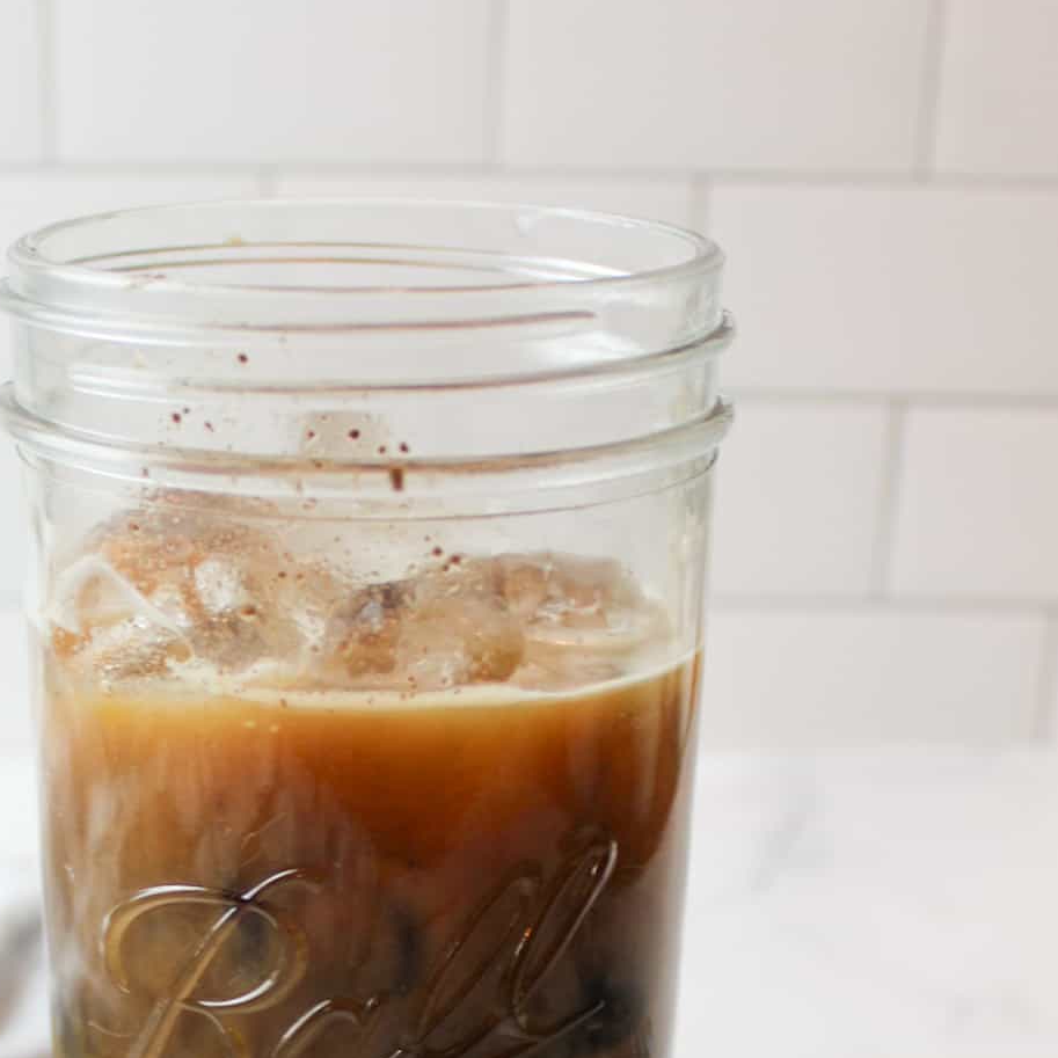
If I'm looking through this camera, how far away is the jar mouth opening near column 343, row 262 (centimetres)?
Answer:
41.4 centimetres.
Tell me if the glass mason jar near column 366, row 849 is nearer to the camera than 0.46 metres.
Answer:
Yes.
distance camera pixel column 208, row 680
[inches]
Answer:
14.2 inches.
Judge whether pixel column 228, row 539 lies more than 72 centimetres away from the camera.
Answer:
No.
